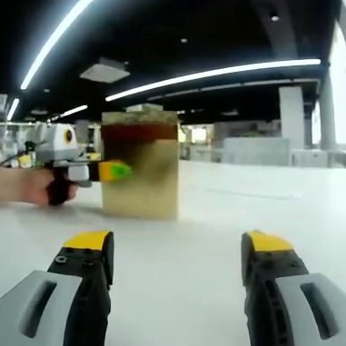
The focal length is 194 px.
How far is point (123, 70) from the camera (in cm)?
395.2
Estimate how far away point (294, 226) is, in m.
0.23
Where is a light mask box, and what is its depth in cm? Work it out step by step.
Position in the image: (139, 163)
Endpoints: (99, 164), (178, 164)
Span in the image = 178 − 99 = 79 px
Actual span ≈ 12.2 cm
Depth = focal length × actual span / span in the image = 194 × 12.2 / 79 = 30.0 cm
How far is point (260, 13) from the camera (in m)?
2.10
